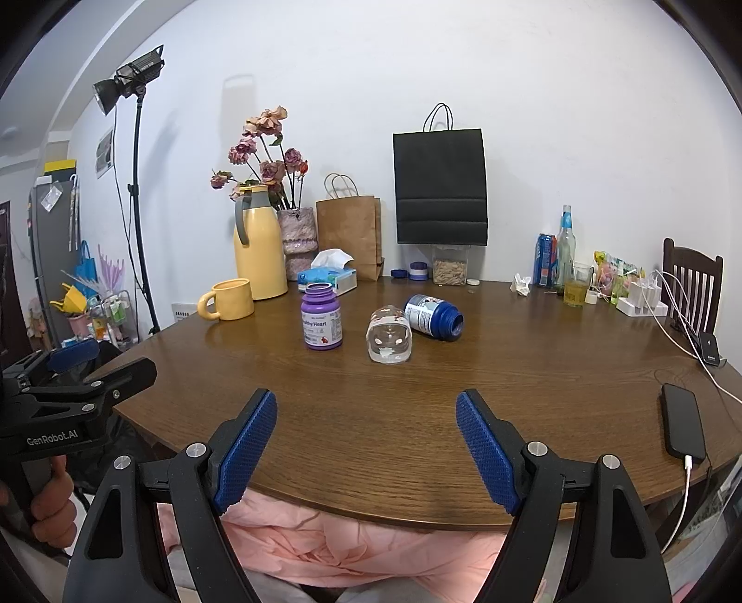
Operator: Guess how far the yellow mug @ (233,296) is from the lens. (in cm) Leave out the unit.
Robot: 58.0
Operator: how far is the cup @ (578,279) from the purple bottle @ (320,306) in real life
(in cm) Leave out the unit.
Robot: 65.0
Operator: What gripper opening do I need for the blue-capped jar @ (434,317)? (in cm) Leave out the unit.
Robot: 6.1
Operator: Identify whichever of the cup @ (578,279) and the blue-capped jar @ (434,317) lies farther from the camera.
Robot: cup
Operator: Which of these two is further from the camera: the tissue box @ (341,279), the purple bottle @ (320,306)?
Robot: tissue box
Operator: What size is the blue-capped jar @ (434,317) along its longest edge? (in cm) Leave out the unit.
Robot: 10.5
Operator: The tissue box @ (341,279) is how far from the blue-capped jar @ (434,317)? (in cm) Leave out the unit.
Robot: 34.1
